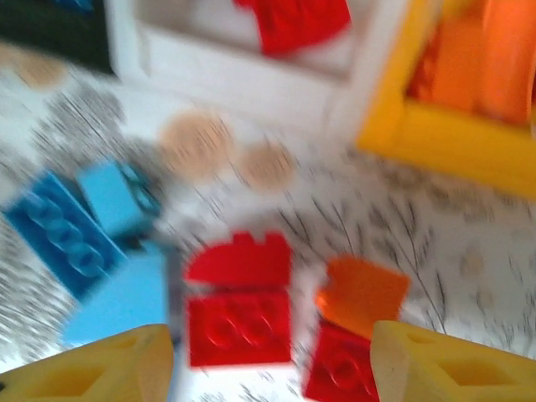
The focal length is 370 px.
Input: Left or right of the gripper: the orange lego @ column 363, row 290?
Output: right
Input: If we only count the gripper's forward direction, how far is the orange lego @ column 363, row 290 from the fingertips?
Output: roughly 62 mm
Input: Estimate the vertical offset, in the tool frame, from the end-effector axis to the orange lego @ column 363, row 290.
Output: 34 mm down
